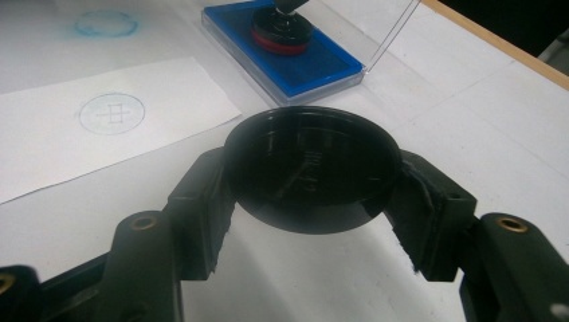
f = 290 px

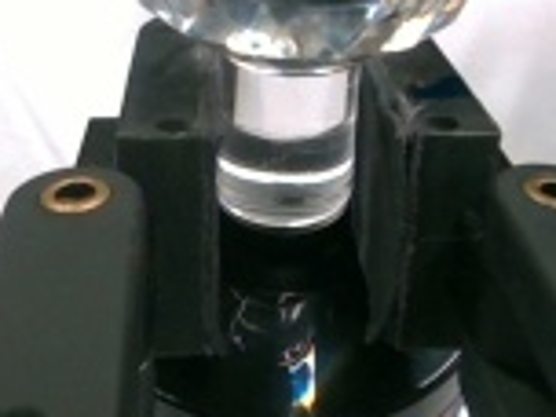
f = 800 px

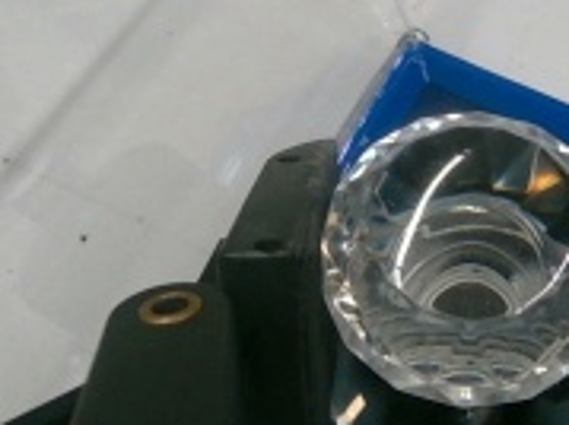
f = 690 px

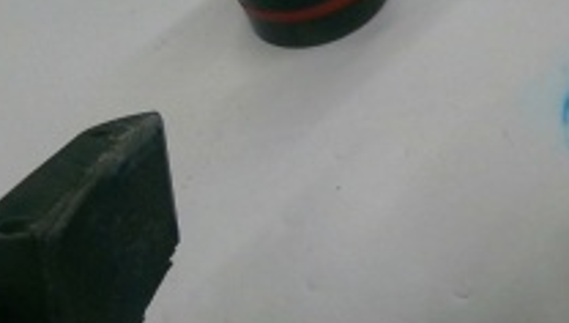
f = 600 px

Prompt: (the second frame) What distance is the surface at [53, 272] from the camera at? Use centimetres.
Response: Roughly 6.3 cm

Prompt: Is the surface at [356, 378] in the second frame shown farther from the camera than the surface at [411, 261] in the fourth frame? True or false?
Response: False

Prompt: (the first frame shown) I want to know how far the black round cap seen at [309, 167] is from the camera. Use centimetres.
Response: Roughly 9.1 cm

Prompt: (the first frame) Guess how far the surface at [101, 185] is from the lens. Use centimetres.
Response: Roughly 16.0 cm

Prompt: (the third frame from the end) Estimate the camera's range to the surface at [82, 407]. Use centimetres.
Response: Roughly 5.1 cm

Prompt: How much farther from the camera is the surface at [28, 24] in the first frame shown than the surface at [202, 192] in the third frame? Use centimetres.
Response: 6.2 cm

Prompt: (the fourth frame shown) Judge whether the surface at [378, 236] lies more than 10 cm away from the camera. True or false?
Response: True

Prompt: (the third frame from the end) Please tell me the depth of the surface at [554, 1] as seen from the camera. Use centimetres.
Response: Roughly 46.3 cm

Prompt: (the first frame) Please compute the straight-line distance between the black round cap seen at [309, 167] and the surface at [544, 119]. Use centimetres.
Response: Roughly 30.9 cm

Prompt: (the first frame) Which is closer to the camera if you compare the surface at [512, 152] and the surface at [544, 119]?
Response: The surface at [512, 152]

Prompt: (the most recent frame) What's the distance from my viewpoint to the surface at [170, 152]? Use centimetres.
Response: Roughly 19.1 cm

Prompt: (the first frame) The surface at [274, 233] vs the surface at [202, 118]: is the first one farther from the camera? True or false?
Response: False

